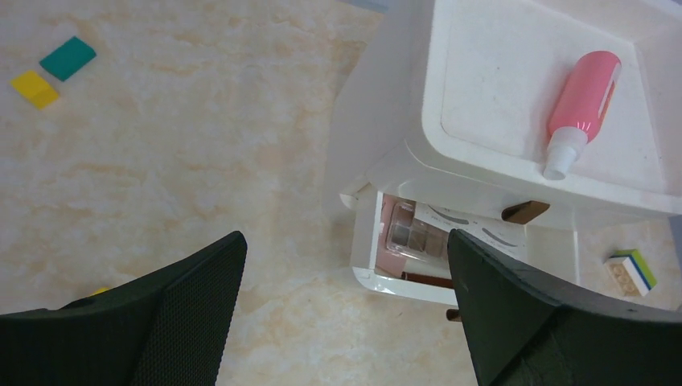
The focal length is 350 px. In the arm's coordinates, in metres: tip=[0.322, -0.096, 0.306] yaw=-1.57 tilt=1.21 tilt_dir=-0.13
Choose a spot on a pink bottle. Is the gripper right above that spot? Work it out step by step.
Pink bottle: at (576, 120)
Spot straight below the gripper: (266, 282)
Offset right in the picture ≈ 0.180 m
Offset up in the picture ≈ 0.101 m
Picture right, in the arm's axes = (cos(yaw), sin(yaw)) = (cos(-1.57), sin(-1.57)) = (0.001, -1.000)
Picture up, in the arm's axes = (-sin(yaw), cos(yaw)) = (1.000, 0.001)
Move = offset right · picture right + offset up · picture up = 0.180 · (0.001, -1.000) + 0.101 · (1.000, 0.001) = (0.101, -0.180) m
Target = tip + move = (0.322, -0.096) + (0.101, -0.180) = (0.423, -0.276) m
Distance to move = √(0.101² + (-0.180)²) = 0.206 m
Lined up (within 0.02 m)? 0.206 ≥ 0.02, so no
